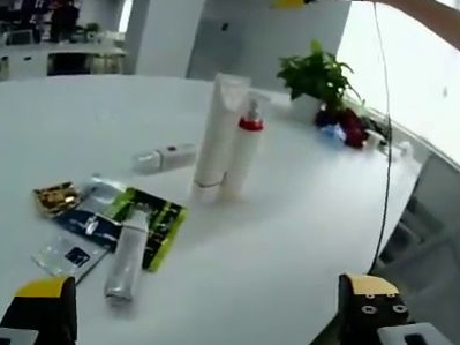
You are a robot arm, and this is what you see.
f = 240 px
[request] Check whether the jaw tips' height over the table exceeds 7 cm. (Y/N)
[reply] Y
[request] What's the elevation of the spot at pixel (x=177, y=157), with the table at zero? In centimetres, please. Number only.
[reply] 1.8
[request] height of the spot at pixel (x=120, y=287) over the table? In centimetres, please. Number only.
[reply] 2.8
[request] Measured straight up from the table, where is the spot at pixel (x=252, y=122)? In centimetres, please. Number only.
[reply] 12.8
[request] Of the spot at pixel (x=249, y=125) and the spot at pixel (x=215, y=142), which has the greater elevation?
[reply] spot at pixel (x=249, y=125)
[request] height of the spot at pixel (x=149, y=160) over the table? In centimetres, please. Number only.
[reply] 1.8
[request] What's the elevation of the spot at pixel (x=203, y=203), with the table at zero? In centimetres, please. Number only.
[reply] 0.0
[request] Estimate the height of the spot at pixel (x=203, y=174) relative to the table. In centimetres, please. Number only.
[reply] 5.0
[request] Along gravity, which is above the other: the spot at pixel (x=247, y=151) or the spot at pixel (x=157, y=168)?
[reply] spot at pixel (x=247, y=151)
